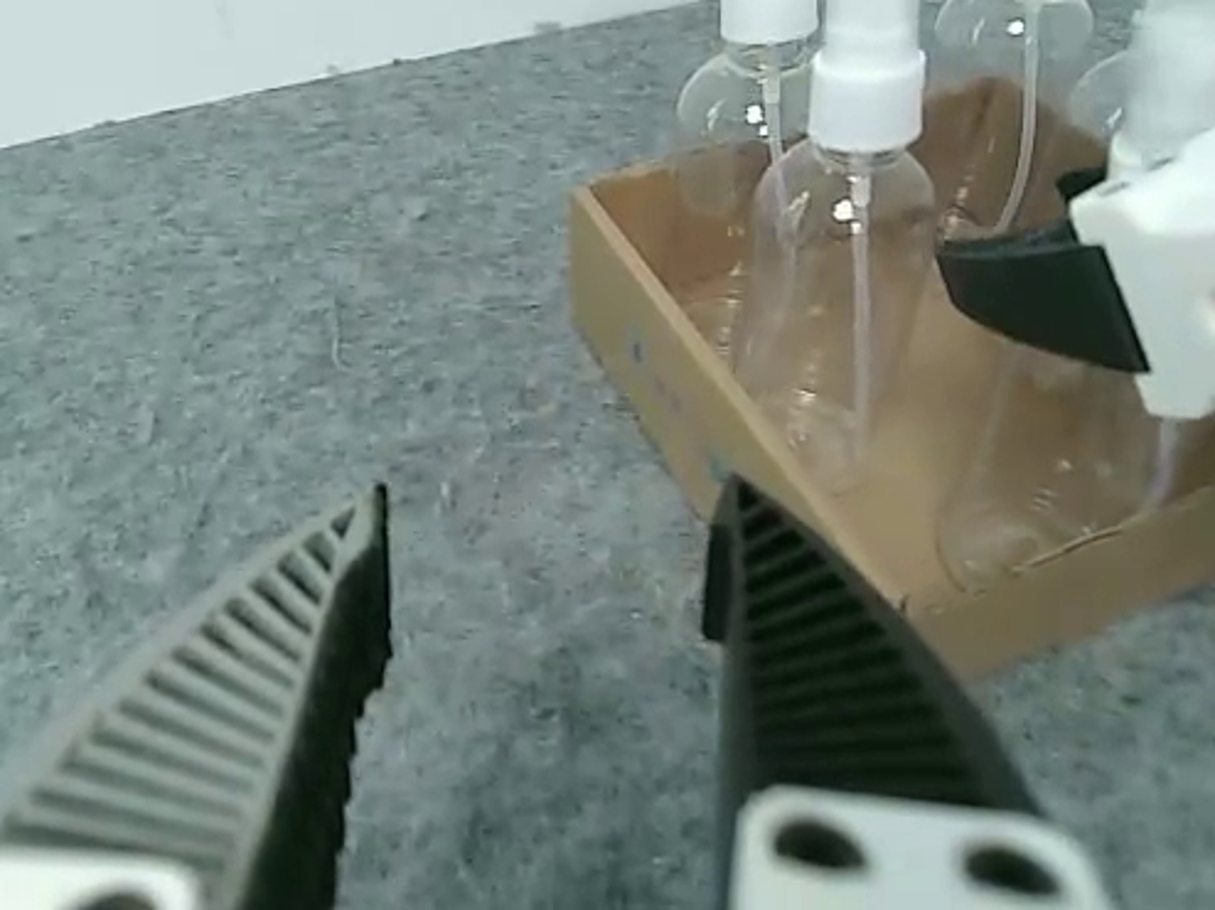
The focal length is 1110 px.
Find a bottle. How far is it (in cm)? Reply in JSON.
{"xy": [842, 261], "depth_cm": 24.5}
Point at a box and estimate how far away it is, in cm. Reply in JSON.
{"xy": [672, 360], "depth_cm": 25.5}
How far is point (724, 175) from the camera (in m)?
0.27
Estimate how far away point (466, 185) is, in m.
0.36
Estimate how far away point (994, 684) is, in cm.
23.3
